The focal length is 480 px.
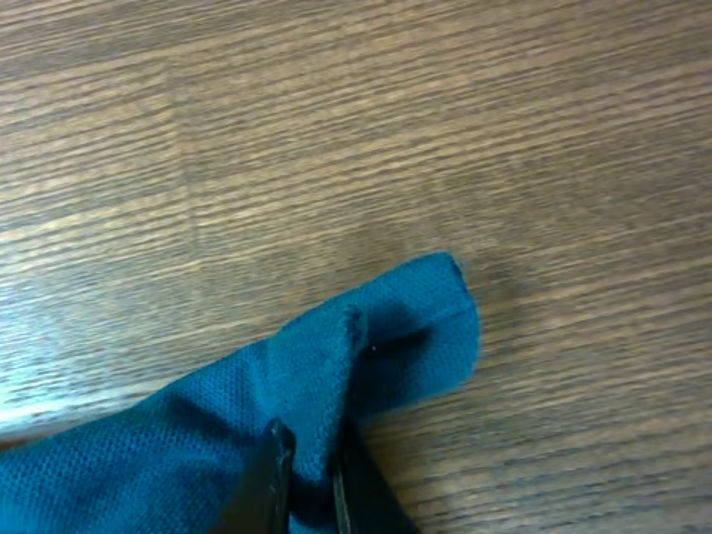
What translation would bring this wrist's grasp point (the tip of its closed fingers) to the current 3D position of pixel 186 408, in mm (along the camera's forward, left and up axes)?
(7, 29, 4)

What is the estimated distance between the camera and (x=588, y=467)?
100 mm

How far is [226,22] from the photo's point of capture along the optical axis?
129mm

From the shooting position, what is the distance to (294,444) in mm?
86

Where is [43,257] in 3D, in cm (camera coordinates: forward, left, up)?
(11.3, 7.8, 0.2)

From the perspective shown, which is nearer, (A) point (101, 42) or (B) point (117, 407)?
(B) point (117, 407)

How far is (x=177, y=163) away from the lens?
0.391ft

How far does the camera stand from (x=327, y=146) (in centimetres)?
11.9

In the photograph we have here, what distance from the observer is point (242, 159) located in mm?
119

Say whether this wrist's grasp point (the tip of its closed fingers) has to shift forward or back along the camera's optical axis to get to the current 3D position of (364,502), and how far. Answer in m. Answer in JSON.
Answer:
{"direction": "back", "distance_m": 0.033}

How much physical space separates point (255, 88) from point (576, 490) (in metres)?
0.118

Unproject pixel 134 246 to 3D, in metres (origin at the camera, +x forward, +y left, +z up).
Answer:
(0.114, 0.054, 0.005)

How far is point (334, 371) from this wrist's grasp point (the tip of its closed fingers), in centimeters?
1.4

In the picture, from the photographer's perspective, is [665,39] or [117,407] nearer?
[117,407]

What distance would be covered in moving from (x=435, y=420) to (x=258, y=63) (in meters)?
0.099

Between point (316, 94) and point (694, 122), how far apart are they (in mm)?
91

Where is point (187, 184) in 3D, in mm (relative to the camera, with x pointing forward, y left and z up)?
(117, 42, 21)

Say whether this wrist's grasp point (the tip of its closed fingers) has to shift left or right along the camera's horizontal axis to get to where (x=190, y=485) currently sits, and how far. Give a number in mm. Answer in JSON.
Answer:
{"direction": "left", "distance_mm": 27}

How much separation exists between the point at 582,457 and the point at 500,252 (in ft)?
0.148

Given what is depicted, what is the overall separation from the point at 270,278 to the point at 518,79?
3.10 inches

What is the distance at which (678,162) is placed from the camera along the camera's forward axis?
11.6cm

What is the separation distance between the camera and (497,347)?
0.349 ft

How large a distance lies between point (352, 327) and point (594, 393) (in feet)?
0.172

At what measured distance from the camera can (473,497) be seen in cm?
9.9

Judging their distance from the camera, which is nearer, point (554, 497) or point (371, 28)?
point (554, 497)
